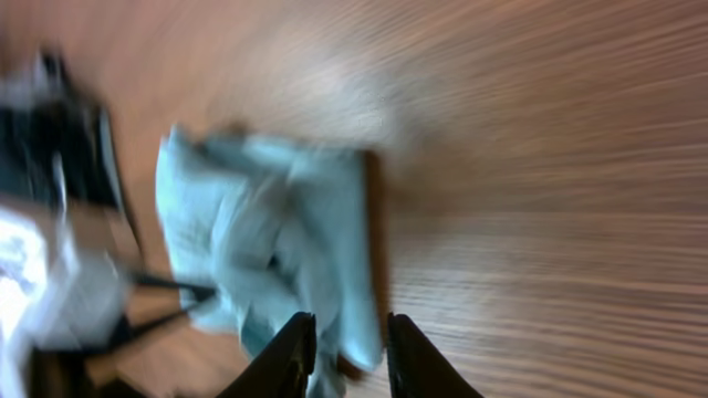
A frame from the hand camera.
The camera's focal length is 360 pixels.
* **sensor-to-point at 594,67 distance:** 14 centimetres.
* **farther item, the point at 381,56 vs the point at 559,29:** The point at 381,56.
* **the point at 559,29 distance from the point at 200,217:** 25 centimetres.
* **distance from camera to the point at 250,71:** 26 centimetres.
* **the point at 194,177 distance to camera:** 27 centimetres.
* **the point at 200,217 distance from lens:** 27 centimetres.
* **the point at 240,258 range from camera:** 24 centimetres.
